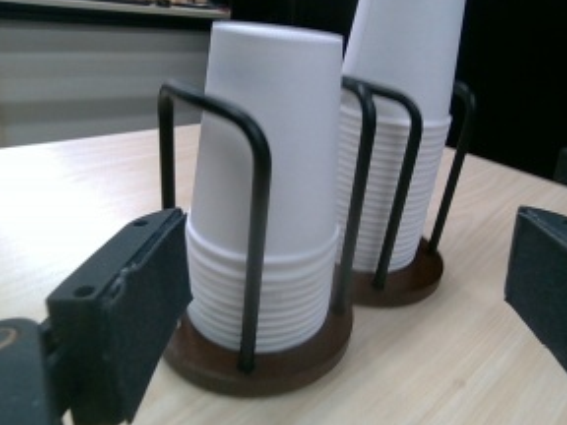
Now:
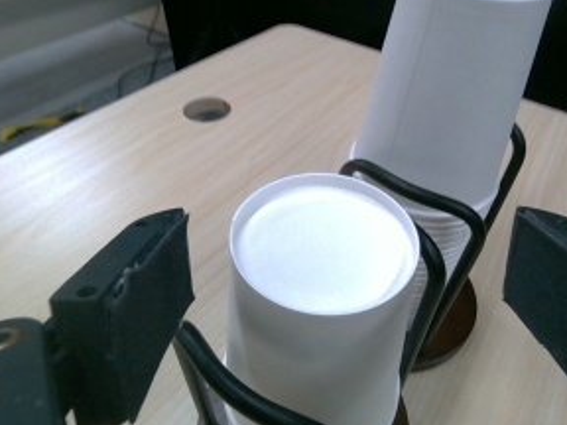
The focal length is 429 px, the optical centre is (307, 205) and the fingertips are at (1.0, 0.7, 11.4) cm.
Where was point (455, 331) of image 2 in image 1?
[418, 282]
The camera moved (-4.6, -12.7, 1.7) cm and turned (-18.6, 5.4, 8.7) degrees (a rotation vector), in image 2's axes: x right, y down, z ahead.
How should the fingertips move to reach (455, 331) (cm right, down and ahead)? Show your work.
Same point in image 1: (418, 282)
Lens distortion: small
Corrected for the turn = (418, 282) rotated by (18.6, -5.4, -8.7) degrees = (375, 127)
Parallax in y = 127 - 331 = -204 px
Pixels from centre = 127 - 205 = -78 px
Depth = (focal length · move down - pixels from centre · move ahead) / parallax = (429 · (-12.7) - (-78) · 1.7) / (-204) = (-5448.3 - (-132.6)) / (-204) = -5315.7 / (-204) = 26.1 cm
Right of the camera = (x - centre x) · depth / focal length = (455 - 307) · 26.1 / 429 = 9.0 cm
Down from the camera = (y - centre y) · depth / focal length = (331 - 205) · 26.1 / 429 = 7.7 cm
From the fingertips = (right, down, depth) - fingertips = (9.0, 7.7, 26.1) - (1.0, 0.7, 11.4) = (8.0, 7.0, 14.7) cm
Would closing now pinch that exact spot? no
